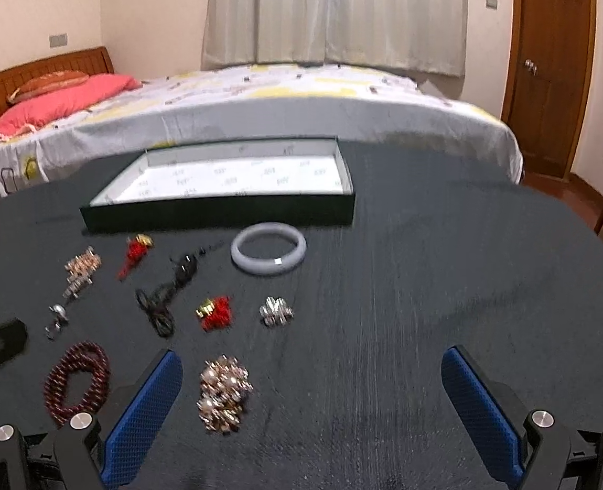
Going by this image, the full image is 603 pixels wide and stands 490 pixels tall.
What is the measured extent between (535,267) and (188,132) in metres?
0.704

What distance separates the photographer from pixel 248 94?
715 mm

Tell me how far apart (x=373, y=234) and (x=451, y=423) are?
20.0 centimetres

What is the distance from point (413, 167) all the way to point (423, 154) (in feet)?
0.278

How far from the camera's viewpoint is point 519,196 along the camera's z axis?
40.1 cm

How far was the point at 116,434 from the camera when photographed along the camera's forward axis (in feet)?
0.196

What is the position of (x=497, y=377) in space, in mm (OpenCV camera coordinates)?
(132, 88, 173)

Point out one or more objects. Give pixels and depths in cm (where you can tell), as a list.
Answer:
- black cord pendant (165, 293)
- bed (255, 105): 64.5 cm
- open shallow tray (214, 221): 33.1 cm
- pale bangle (268, 249)
- door (549, 52): 141.6 cm

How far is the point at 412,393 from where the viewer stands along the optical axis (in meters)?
0.172

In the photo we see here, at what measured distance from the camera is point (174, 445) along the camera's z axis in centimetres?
14.6

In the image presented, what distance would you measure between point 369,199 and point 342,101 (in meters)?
0.343

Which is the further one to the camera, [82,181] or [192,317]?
[82,181]

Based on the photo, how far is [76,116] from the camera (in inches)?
36.94

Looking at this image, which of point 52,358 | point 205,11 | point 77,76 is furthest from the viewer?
point 205,11

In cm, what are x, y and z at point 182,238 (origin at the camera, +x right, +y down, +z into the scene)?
(-12.4, -0.8, 31.9)

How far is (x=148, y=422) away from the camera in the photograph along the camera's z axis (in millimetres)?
77

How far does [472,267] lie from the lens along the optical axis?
0.885 feet

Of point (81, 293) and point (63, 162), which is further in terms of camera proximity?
point (63, 162)
